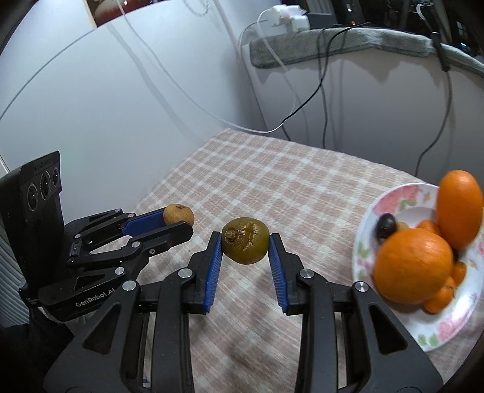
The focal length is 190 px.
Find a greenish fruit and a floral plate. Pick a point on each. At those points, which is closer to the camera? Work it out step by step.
Greenish fruit: at (246, 244), depth ≈ 10.9 cm
Floral plate: at (393, 199), depth ≈ 15.5 cm
Depths: 10.9 < 15.5
Answer: greenish fruit
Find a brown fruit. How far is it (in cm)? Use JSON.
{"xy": [178, 214], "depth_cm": 15.0}
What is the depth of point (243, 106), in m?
0.505
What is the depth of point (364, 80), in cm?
26.4
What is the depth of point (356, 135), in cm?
37.5
